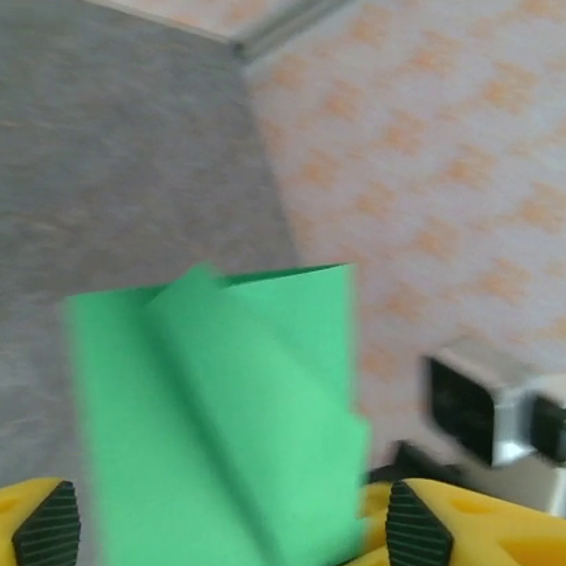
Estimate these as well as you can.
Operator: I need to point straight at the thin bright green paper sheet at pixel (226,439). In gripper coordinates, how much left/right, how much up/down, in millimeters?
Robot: 2 left, then 35 down
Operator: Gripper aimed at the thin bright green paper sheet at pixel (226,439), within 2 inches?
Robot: yes
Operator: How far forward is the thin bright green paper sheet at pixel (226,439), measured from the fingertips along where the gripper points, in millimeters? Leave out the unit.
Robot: 59
